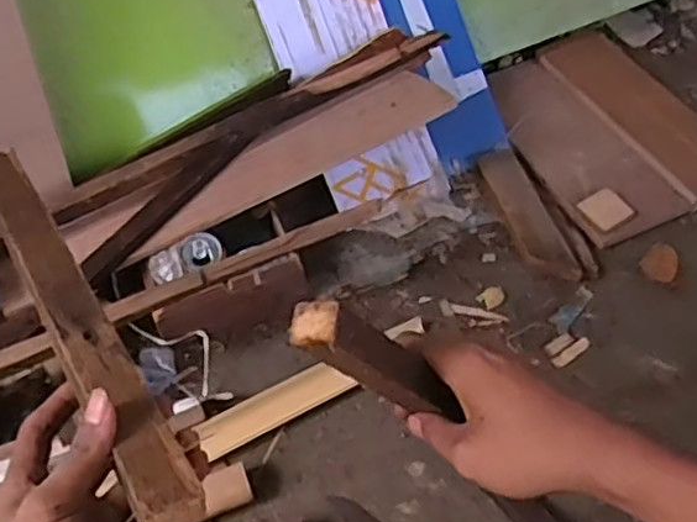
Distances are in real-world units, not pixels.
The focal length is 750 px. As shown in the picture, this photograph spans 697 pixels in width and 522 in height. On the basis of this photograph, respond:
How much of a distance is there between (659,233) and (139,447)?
2.925 ft

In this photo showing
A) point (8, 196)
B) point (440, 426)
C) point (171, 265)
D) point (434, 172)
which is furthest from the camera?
point (434, 172)

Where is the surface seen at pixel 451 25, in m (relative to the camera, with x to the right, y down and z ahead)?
(0.153, -0.352, 1.123)

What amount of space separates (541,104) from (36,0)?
0.77m

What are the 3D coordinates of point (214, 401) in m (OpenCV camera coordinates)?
(-0.170, 0.178, 0.954)

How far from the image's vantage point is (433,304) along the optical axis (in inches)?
40.87

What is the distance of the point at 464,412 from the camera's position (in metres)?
0.44

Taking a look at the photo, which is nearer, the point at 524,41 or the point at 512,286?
the point at 512,286

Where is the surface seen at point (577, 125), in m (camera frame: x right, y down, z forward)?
(0.351, -0.210, 1.176)

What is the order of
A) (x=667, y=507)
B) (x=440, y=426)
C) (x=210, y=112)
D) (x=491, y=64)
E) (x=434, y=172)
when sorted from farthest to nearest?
(x=491, y=64) > (x=434, y=172) > (x=210, y=112) > (x=440, y=426) > (x=667, y=507)

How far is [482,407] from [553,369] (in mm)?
568

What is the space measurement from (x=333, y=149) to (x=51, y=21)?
0.42m

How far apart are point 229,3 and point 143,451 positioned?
833 mm

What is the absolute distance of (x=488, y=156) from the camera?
114.6 cm

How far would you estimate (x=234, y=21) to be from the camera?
106.5 centimetres

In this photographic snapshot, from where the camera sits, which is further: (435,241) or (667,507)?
(435,241)

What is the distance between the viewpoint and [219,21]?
1.06m

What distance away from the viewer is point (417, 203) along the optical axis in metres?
1.13

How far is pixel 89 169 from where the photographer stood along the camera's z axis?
1.04 metres

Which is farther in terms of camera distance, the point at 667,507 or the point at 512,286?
the point at 512,286

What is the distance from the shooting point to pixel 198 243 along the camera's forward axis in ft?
3.10

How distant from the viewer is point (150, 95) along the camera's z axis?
105.3cm
